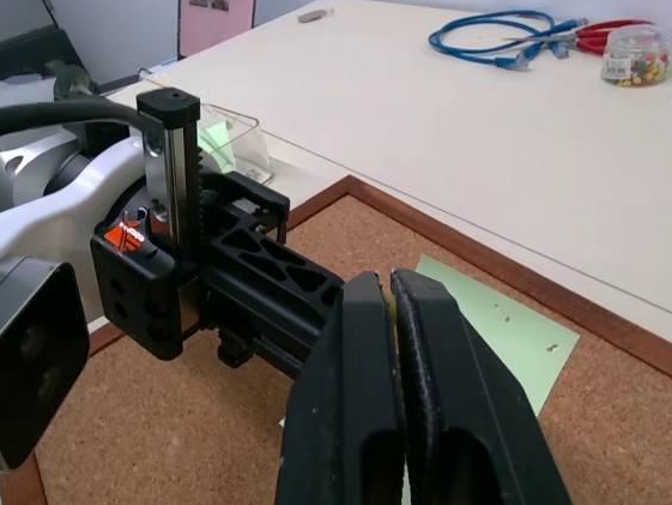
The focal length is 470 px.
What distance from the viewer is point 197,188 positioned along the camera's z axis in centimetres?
13.6

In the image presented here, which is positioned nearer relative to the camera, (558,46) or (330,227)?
(330,227)

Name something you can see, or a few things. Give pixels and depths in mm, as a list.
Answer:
- green note (507, 316): 262 mm

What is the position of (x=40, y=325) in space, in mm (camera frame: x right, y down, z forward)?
(-67, 17, 107)

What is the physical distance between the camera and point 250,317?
142mm

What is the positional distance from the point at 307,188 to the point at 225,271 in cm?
27.8

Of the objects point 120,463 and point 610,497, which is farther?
point 120,463

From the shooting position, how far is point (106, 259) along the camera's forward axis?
0.14m

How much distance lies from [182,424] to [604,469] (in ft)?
0.66

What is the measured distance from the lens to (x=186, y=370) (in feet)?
0.90

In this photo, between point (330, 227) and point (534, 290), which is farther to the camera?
point (330, 227)

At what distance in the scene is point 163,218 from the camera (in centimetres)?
13.8

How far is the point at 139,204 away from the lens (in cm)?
15.0

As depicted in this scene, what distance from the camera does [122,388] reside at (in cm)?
27.3

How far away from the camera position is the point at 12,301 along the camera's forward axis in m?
0.10

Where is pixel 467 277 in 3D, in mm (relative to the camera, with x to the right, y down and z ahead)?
(80, 15, 288)

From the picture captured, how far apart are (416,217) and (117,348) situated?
216mm

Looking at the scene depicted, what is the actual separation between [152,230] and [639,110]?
0.44 meters
